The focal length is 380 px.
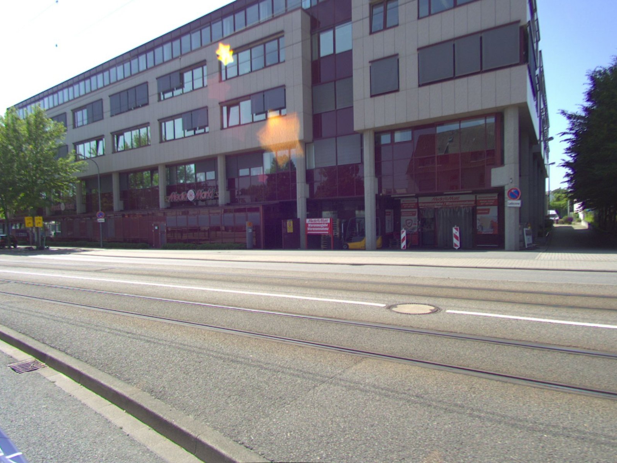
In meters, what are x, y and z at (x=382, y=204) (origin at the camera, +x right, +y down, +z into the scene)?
(5.09, -1.84, 26.99)

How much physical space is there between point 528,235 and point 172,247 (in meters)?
24.2

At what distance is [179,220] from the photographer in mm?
30630

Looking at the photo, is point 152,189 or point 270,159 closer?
point 270,159

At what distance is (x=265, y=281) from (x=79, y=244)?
35.3m

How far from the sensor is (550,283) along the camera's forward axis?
839cm

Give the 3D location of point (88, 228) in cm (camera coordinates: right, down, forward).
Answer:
(-2217, -29, 3760)

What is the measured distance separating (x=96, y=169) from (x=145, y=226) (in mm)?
11283

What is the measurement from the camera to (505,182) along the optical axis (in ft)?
64.3

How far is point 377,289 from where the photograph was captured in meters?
7.71

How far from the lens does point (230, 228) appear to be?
2793 centimetres

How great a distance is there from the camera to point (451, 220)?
2644 cm

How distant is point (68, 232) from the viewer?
1559 inches

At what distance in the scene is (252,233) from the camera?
26.8 m

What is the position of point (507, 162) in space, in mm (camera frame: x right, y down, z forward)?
(11521, -3891, 22981)

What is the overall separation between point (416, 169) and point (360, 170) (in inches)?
139

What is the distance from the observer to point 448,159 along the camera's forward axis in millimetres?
21711

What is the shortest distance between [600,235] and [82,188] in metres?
55.2

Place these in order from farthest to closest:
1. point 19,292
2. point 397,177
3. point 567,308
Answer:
1. point 397,177
2. point 19,292
3. point 567,308

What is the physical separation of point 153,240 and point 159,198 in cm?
397

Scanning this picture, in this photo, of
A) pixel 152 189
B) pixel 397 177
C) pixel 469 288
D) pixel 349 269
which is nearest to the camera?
pixel 469 288

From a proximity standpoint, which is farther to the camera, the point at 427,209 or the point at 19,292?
the point at 427,209

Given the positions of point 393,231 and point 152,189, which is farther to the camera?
point 152,189
